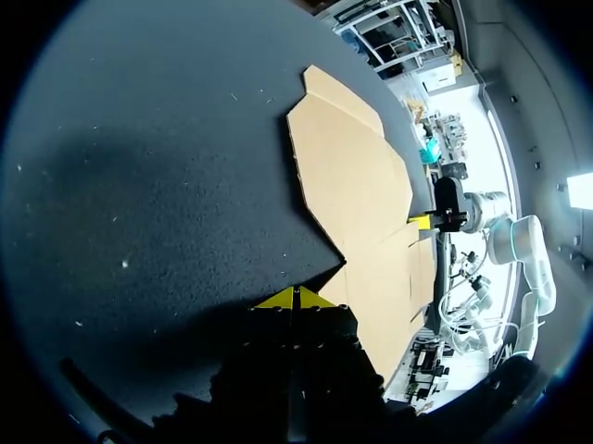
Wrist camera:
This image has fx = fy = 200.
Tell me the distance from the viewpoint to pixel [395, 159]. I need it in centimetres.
26.5 centimetres
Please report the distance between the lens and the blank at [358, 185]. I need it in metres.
0.163 metres
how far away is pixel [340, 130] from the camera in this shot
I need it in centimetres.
16.4 centimetres
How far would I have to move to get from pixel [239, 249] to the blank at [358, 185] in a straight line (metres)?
0.119 metres
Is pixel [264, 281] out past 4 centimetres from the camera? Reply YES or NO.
YES
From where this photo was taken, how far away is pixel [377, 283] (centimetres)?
16.6 centimetres
